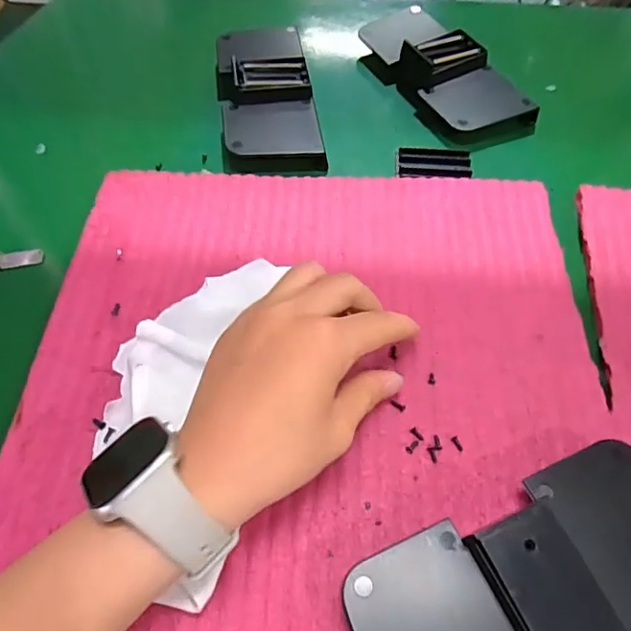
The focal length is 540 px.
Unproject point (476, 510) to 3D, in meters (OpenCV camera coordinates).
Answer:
(0.078, 0.095, 0.262)

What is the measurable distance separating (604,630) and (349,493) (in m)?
0.117

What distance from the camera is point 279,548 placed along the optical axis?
0.252 m

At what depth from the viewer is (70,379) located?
0.969 feet

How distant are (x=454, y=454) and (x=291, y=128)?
0.846 feet

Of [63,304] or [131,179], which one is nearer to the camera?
[63,304]

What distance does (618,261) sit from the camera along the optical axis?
1.132 feet

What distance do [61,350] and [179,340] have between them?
7.3 centimetres

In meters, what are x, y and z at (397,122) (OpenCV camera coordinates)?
(0.065, -0.154, 0.426)

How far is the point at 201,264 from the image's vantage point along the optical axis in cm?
34.1

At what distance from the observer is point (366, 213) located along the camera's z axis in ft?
1.207

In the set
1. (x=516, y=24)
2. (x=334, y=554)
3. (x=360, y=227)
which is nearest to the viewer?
(x=334, y=554)

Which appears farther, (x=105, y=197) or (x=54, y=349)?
(x=105, y=197)

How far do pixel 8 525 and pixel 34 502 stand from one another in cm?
1.4

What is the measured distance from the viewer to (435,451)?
0.907 ft

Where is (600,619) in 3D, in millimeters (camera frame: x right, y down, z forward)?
(113, 121, 213)

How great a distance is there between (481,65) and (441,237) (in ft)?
0.582

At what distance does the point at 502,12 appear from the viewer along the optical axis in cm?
51.2

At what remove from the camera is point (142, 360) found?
11.06 inches

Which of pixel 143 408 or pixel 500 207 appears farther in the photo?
pixel 500 207

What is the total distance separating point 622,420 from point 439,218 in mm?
167

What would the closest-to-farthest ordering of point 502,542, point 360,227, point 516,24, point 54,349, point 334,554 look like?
1. point 502,542
2. point 334,554
3. point 54,349
4. point 360,227
5. point 516,24

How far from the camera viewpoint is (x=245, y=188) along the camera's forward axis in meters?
0.377
